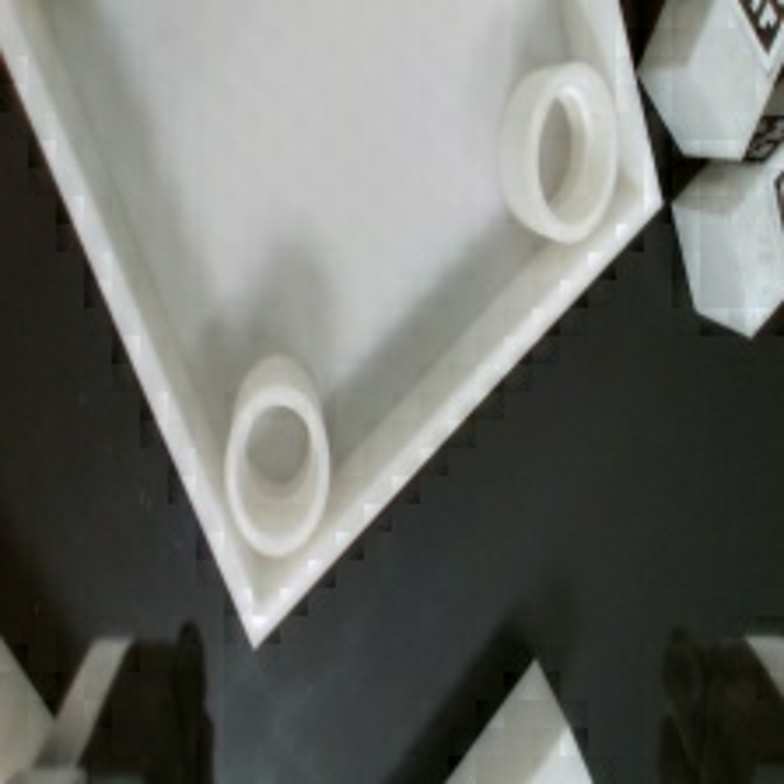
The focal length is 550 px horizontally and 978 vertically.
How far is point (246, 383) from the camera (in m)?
0.192
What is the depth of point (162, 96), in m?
0.181
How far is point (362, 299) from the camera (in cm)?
20.3
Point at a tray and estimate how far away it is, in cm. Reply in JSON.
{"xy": [386, 211], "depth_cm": 20.0}
